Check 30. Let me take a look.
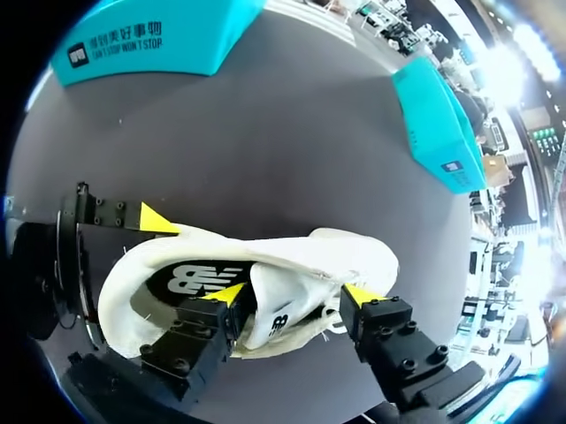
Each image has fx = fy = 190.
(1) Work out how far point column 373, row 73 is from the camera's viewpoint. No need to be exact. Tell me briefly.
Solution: 0.33 m from the camera.
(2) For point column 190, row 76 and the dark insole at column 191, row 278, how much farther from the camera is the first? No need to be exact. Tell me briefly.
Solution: Close to 0.04 m.
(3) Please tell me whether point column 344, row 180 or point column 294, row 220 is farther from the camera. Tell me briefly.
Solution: Point column 344, row 180 is the more distant one.
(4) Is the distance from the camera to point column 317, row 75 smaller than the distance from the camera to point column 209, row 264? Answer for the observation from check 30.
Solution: Nope
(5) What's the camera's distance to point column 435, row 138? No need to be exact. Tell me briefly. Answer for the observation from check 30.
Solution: It's 0.28 m away.
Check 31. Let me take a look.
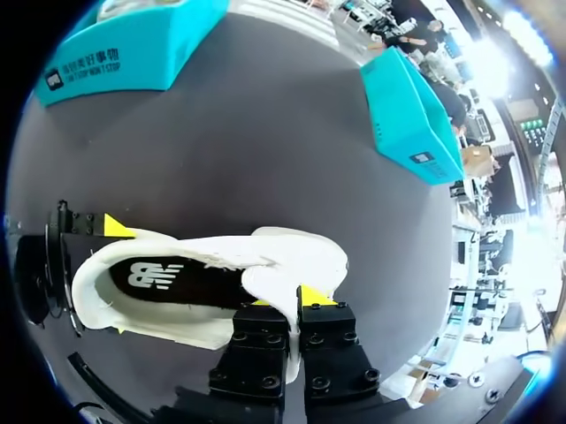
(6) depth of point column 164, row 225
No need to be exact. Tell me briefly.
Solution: It's about 0.17 m away.
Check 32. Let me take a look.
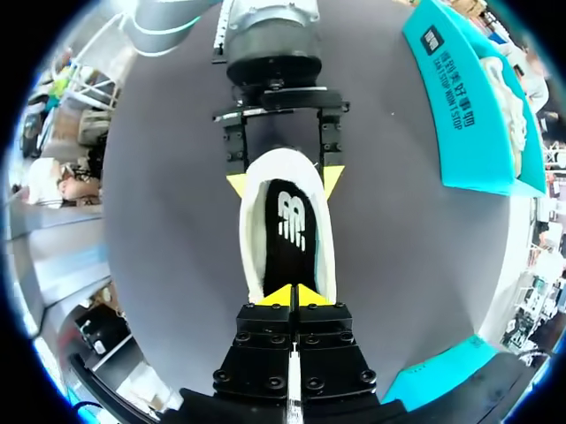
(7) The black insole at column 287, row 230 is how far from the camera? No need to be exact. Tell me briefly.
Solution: 0.19 m from the camera.
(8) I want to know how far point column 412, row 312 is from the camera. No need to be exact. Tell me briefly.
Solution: Roughly 0.25 m.
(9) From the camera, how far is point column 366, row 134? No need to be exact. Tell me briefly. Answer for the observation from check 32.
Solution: The camera is 0.22 m from point column 366, row 134.
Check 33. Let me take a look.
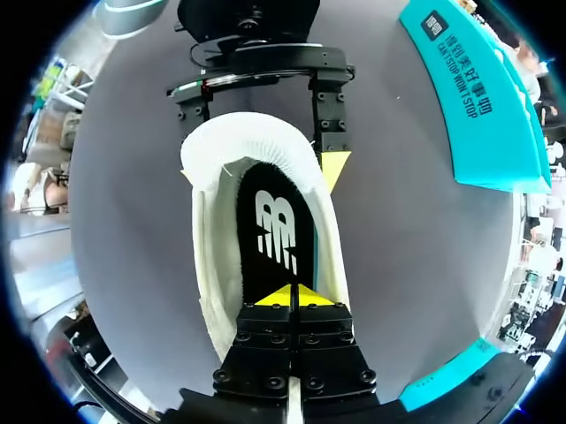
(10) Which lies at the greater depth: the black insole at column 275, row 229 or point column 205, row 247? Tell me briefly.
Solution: The black insole at column 275, row 229 is more distant.
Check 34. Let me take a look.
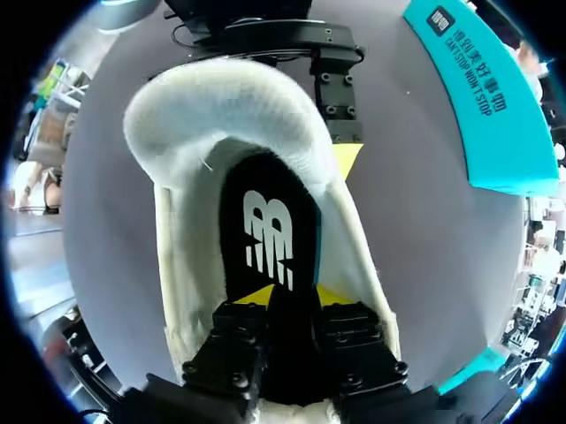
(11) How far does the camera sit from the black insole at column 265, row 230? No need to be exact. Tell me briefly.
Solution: Somewhere near 0.10 m.
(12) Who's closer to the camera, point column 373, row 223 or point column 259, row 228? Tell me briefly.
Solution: Point column 259, row 228 is the nearer one.
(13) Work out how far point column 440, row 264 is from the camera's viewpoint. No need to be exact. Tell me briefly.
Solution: About 0.15 m from the camera.
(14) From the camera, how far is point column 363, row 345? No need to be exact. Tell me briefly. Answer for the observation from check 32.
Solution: The camera is 0.25 m from point column 363, row 345.
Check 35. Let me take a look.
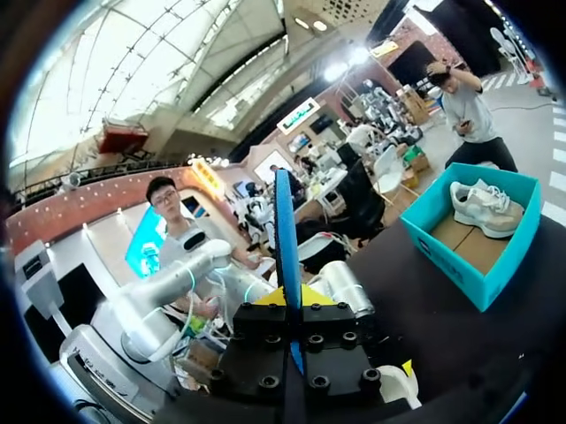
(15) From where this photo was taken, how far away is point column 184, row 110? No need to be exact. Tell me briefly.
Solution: Estimated at 4.01 m.
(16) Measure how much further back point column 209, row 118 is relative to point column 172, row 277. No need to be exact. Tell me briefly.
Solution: It's 4.66 m farther away.
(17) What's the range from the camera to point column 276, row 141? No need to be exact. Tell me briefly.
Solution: Depth: 6.22 m.
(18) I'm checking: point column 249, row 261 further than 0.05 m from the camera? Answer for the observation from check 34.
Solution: Yep
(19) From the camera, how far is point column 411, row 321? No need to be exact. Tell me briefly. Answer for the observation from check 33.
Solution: Its depth is about 0.19 m.
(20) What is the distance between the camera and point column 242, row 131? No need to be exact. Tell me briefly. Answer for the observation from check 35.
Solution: It's roughly 6.39 m from the lens.
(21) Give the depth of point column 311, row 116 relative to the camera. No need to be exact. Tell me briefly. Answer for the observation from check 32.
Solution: 0.22 m from the camera.
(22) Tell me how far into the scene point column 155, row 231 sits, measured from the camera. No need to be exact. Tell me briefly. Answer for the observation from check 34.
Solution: It's roughly 0.14 m from the lens.
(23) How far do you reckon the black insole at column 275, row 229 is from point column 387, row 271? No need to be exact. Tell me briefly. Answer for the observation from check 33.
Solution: It's about 0.14 m.
